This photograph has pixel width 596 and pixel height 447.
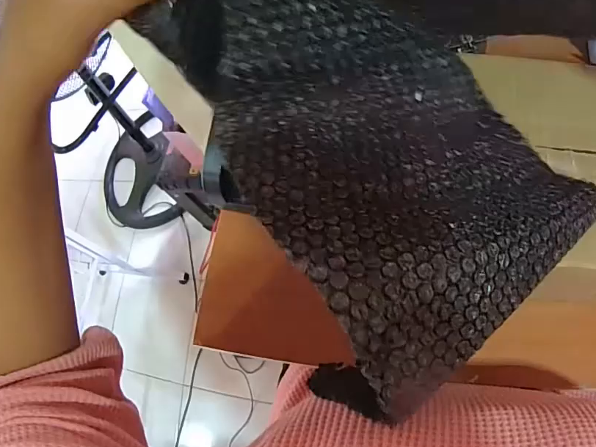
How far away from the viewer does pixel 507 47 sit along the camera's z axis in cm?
51.8

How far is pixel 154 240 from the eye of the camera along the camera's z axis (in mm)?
1370

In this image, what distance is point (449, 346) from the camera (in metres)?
0.227

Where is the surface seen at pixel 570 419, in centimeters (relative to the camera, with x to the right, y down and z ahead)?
(16.7, 12.8, 23.0)

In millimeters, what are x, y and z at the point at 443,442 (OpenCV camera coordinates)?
(81, 131, 236)

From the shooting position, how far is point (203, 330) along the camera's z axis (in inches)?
18.15

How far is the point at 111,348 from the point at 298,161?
0.224 meters

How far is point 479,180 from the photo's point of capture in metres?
0.285

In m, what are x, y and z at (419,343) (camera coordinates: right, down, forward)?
(0.061, 0.062, 0.220)

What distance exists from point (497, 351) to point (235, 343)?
0.878ft

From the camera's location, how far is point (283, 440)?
0.249m

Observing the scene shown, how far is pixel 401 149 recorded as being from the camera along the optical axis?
29.1cm

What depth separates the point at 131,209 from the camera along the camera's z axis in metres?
1.441

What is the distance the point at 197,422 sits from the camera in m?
1.123

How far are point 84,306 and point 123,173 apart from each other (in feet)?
1.808
